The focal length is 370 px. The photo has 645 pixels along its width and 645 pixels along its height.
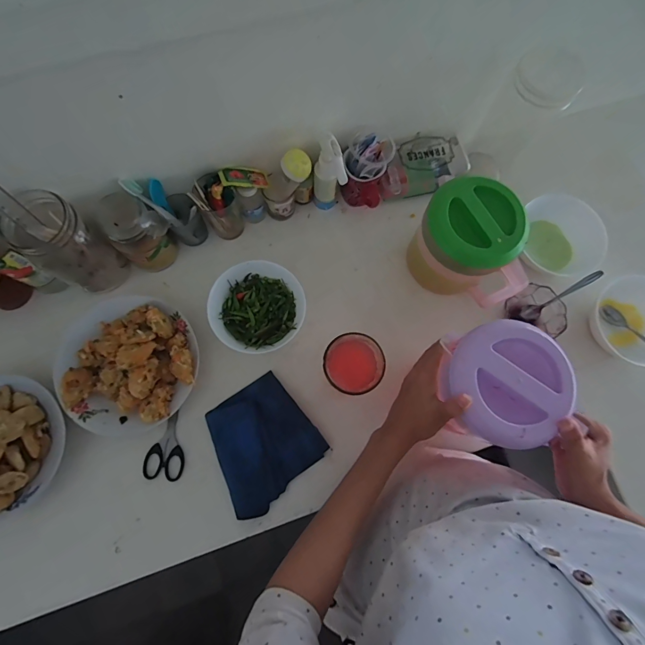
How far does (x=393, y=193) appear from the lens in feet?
2.102

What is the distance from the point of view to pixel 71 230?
0.478m

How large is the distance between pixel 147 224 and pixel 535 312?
1.987 ft

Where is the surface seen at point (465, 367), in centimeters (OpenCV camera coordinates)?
(14.5, 4.5, 37.2)

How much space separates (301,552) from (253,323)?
321 millimetres

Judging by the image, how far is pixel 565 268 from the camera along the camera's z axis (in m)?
0.649

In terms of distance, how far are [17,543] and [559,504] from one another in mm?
649

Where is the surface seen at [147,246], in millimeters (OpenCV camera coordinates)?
(-260, -113, 545)

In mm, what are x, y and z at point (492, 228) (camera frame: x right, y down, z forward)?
(227, -125, 488)

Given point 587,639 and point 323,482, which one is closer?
point 587,639

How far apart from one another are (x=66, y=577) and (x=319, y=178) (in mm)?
671

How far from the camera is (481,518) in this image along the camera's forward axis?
31.1 centimetres

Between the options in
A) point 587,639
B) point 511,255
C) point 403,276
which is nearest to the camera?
point 587,639

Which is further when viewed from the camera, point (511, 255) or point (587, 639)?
point (511, 255)

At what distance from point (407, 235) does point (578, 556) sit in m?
0.515

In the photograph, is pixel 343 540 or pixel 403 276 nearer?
pixel 343 540

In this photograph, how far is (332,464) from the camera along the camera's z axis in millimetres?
547

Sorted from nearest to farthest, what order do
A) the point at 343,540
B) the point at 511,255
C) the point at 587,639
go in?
the point at 587,639
the point at 343,540
the point at 511,255

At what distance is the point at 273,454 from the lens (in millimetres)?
541

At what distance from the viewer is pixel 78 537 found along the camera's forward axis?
0.510m

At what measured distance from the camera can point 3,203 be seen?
17.05 inches

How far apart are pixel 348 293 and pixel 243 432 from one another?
284mm

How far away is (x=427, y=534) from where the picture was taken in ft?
1.014
